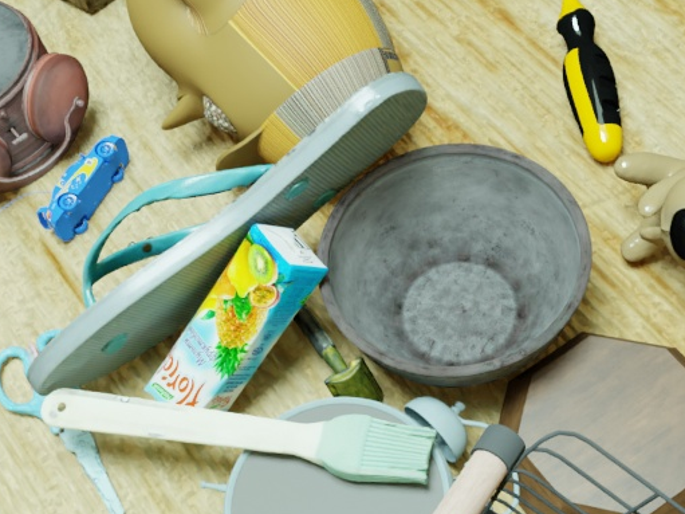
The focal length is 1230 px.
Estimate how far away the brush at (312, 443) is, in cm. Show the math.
Edges: (39, 418), (432, 453)
Real size across the line of sight ~ 20.6 cm
Apparent size = sqrt((432 - 39)**2 + (453 - 418)**2) = 395 px
Depth = focal length * real size / apparent size = 1230 * 20.6 / 395 = 64.1 cm
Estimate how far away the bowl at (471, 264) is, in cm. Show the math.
Edges: (317, 251), (592, 251)
Real size across the line of sight ~ 15.2 cm
Apparent size = 592 - 317 = 275 px
Depth = focal length * real size / apparent size = 1230 * 15.2 / 275 = 68.0 cm
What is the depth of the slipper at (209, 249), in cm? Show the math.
Edges: (40, 393), (423, 86)
Real size across the line of sight ~ 27.2 cm
Apparent size = sqrt((423 - 40)**2 + (393 - 86)**2) = 491 px
Depth = focal length * real size / apparent size = 1230 * 27.2 / 491 = 68.1 cm
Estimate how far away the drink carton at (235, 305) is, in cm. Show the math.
Edges: (295, 230), (178, 405)
Real size across the line of sight ~ 11.4 cm
Apparent size = sqrt((295 - 178)**2 + (405 - 230)**2) = 211 px
Depth = focal length * real size / apparent size = 1230 * 11.4 / 211 = 66.5 cm
